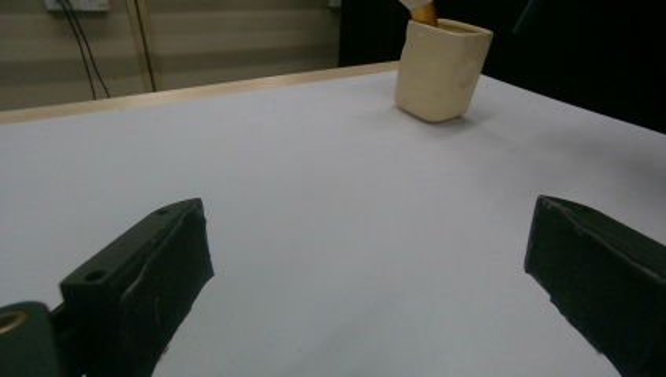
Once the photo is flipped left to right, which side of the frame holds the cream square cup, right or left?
Left
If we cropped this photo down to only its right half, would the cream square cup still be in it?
Yes
